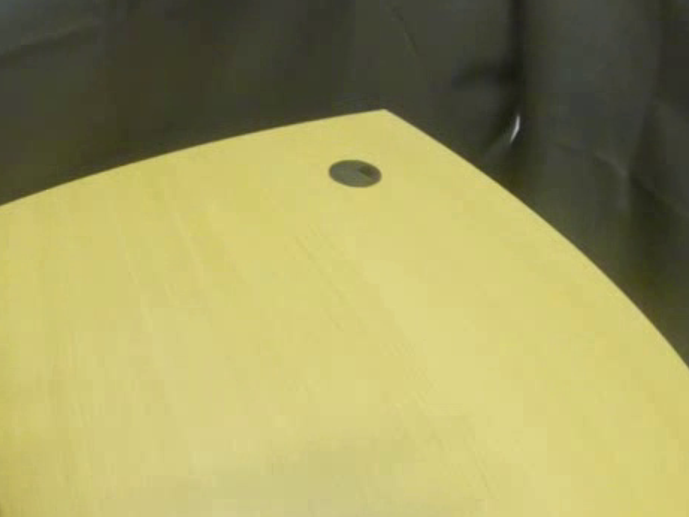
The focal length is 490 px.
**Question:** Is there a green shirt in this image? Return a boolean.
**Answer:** False

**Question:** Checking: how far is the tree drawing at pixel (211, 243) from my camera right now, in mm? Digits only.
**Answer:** Can't see any tree drawing

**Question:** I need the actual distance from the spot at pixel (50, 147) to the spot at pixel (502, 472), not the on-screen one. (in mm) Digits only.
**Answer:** 540

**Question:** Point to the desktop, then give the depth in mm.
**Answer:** (308, 380), 296 mm

